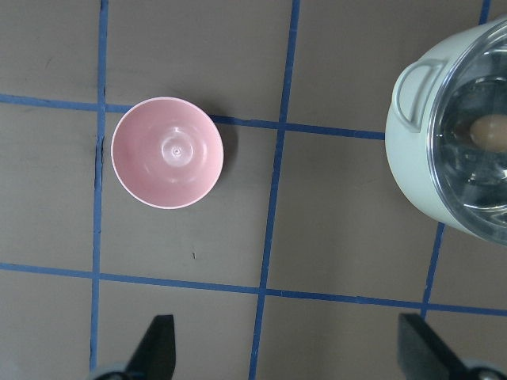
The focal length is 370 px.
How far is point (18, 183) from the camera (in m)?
0.500
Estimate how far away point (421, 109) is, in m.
0.376
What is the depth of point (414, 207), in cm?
50.9
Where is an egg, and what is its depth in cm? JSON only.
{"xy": [488, 130], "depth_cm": 42.6}
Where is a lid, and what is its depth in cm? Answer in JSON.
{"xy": [467, 142], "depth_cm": 44.4}
